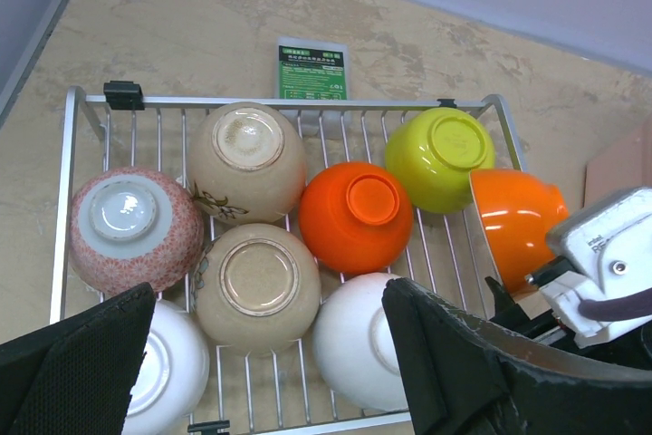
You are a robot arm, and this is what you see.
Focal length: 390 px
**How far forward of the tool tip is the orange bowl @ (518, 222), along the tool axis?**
4.0 inches

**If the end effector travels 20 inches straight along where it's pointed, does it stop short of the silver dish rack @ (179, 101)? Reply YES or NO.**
NO

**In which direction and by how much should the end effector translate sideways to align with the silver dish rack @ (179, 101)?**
left 4.0 inches

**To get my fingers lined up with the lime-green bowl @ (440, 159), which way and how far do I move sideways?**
right 5.6 inches

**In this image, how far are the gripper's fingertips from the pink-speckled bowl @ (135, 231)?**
7.0 inches

